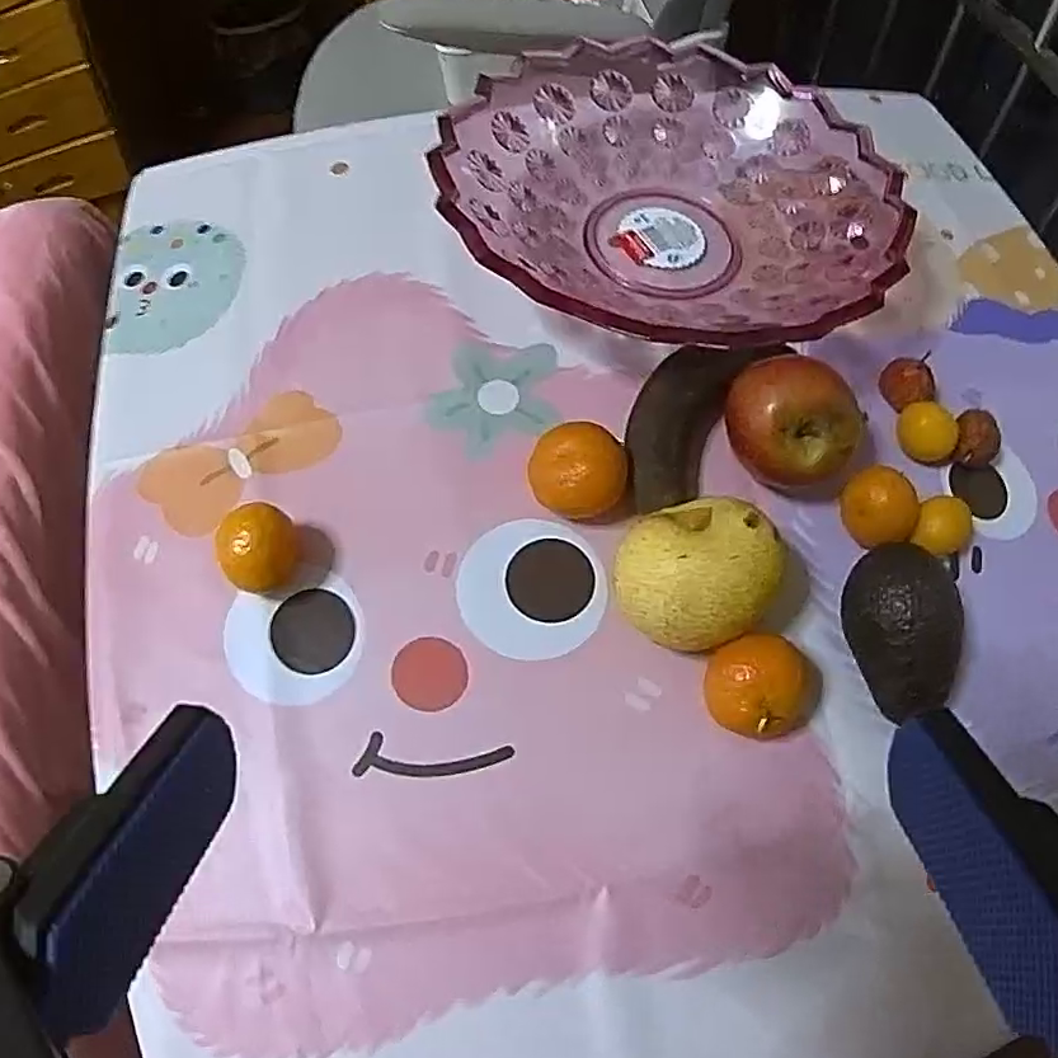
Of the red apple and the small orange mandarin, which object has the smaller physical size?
small orange mandarin
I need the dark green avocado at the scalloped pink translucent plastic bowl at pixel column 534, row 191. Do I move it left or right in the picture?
left
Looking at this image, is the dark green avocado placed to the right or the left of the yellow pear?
right
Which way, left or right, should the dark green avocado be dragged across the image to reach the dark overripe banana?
left
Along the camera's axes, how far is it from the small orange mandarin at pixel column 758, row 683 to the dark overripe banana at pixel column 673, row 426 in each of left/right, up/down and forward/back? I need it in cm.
left 2.6, up 11.1, forward 6.8
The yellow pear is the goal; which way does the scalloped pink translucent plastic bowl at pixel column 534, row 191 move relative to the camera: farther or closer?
closer
